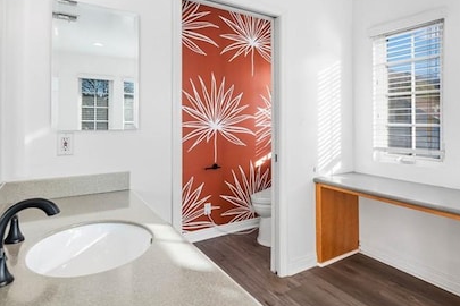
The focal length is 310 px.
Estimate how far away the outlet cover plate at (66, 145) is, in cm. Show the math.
Edges: (65, 132), (65, 155)
Actual size: about 11.6 cm
Size in pixels = 155 - 132 = 23 px
Depth = focal length * actual size / size in pixels = 310 * 11.6 / 23 = 156.3 cm
